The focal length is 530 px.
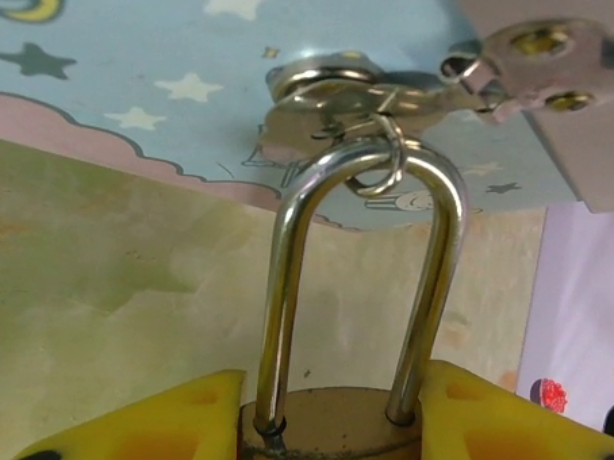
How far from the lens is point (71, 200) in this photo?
0.365ft

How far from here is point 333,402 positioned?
85mm

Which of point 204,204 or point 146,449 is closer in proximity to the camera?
point 146,449

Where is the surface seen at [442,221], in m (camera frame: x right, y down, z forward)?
(0.017, -0.001, 0.066)

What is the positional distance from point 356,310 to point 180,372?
91 millimetres

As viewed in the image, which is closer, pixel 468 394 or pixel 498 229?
pixel 468 394

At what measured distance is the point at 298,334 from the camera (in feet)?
0.610

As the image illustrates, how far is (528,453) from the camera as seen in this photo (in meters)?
0.070

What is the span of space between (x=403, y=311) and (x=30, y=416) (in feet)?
0.584

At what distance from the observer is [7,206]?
0.101 meters

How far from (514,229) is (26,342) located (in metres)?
0.368

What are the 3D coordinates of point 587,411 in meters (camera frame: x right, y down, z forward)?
(0.267, 0.172, 0.505)

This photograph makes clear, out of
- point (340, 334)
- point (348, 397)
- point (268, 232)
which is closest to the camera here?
point (348, 397)

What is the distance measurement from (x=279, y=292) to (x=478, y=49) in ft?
0.124

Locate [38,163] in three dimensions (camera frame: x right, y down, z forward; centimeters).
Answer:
(-5.3, -1.3, 10.5)

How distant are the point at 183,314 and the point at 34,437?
0.043 m

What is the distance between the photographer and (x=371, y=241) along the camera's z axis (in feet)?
0.723

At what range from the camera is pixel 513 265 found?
0.415m

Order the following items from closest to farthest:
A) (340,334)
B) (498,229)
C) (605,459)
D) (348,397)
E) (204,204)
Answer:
(605,459) → (348,397) → (204,204) → (340,334) → (498,229)

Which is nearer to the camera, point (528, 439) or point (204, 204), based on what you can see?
point (528, 439)

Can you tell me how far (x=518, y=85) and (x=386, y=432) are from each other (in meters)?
0.054

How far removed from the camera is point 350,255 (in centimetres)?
20.8

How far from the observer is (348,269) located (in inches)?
8.18
